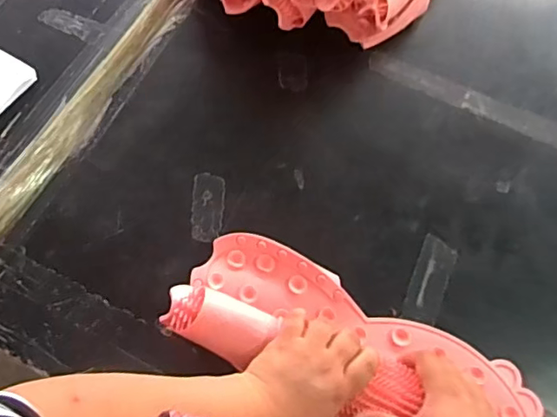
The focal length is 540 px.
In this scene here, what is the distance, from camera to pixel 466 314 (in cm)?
70.3

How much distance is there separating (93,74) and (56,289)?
0.317 meters

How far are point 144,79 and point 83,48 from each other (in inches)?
4.02

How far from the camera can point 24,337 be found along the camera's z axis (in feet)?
1.952

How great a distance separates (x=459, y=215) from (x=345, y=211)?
14.8 centimetres

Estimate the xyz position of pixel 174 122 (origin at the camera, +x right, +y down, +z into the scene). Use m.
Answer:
(-0.153, -0.124, 0.762)

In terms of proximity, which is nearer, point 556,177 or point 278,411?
point 278,411

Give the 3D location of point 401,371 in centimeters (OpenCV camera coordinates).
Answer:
(11.4, 15.9, 57.7)

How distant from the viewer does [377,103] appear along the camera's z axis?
32.60 inches

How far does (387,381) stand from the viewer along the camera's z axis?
1.857 feet

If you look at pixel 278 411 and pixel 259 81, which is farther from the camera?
pixel 259 81

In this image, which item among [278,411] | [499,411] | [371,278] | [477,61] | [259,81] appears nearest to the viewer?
[278,411]

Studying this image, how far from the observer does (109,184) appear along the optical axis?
0.692 meters

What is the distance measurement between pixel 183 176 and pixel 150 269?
0.460ft

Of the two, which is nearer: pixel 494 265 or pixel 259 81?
pixel 494 265

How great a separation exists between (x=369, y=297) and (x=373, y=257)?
5.3cm

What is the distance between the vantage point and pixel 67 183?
68.3 cm

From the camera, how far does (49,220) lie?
659 millimetres

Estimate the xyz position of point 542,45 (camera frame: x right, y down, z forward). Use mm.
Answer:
(417, -269, 960)

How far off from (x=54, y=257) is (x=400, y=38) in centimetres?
62.7

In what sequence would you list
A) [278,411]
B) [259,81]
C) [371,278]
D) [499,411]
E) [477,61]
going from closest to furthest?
[278,411]
[499,411]
[371,278]
[259,81]
[477,61]

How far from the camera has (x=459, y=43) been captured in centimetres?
92.5

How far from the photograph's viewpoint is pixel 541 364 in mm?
697
